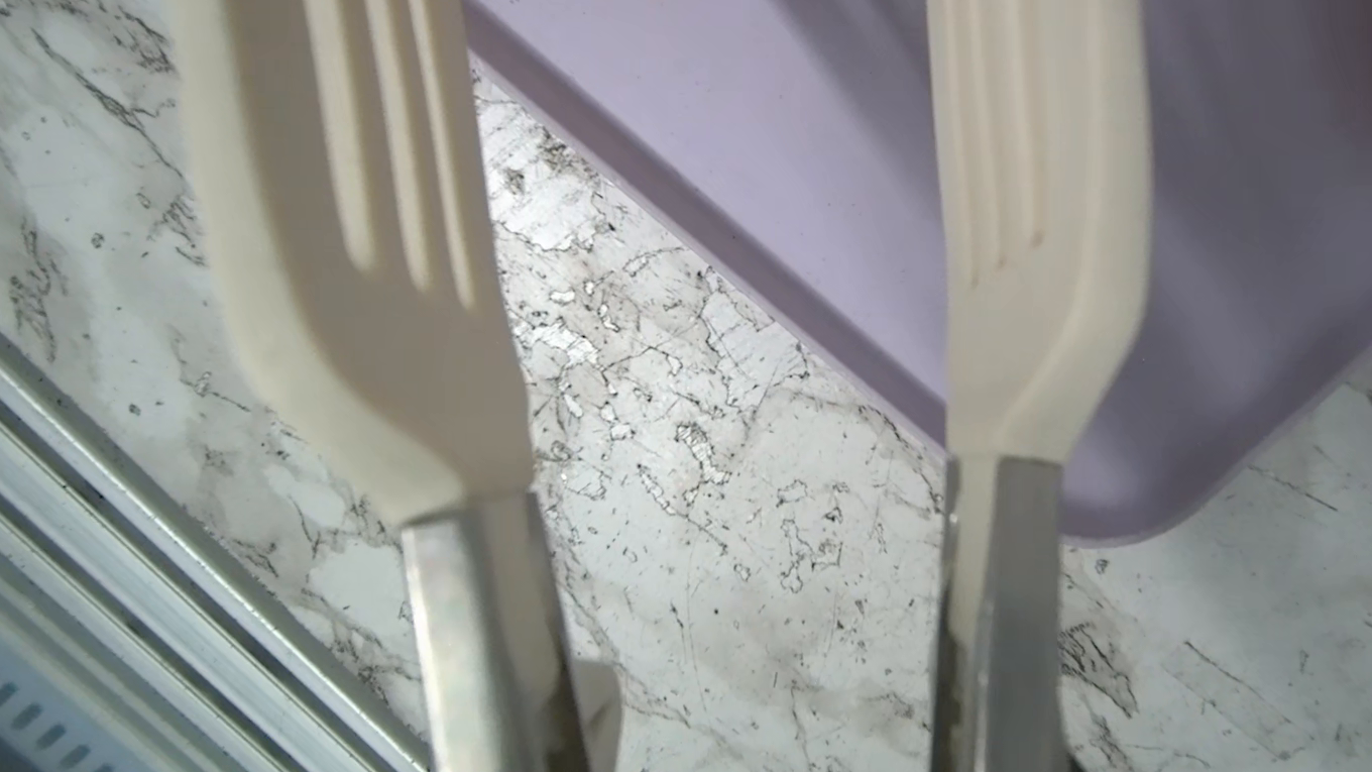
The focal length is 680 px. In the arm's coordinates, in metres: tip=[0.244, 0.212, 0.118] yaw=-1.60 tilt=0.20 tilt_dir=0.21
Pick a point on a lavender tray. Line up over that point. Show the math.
Lavender tray: at (729, 66)
Going straight down, the gripper lands at: (788, 396)
Offset right in the picture ≈ -0.014 m
Offset up in the picture ≈ 0.085 m
Picture right, in the arm's axes = (cos(yaw), sin(yaw)) = (cos(-1.60), sin(-1.60)) = (-0.029, -1.000)
Picture up, in the arm's axes = (-sin(yaw), cos(yaw)) = (1.000, -0.029)
Move = offset right × picture right + offset up × picture up = -0.014 × (-0.029, -1.000) + 0.085 × (1.000, -0.029) = (0.085, 0.012) m
Target = tip + move = (0.244, 0.212) + (0.085, 0.012) = (0.329, 0.224) m
Length of the move = √(0.085² + 0.012²) = 0.086 m
Lined up already (within 0.02 m)? 0.086 ≥ 0.02, so no
